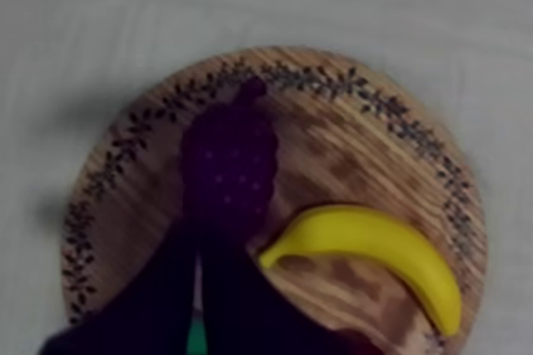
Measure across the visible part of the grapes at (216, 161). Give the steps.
Real size: about 6.0 cm
Opposite edges: (180, 161), (276, 161)
Size in the image = 276 - 180 = 96 px
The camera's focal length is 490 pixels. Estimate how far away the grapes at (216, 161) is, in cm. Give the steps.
Distance = focal length * real size / size in the image = 490 * 6.0 / 96 = 30.6 cm
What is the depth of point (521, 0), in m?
0.354
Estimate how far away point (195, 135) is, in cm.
30.9
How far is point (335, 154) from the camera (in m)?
0.339
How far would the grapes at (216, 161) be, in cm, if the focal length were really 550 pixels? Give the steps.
Distance = focal length * real size / size in the image = 550 * 6.0 / 96 = 34.4 cm
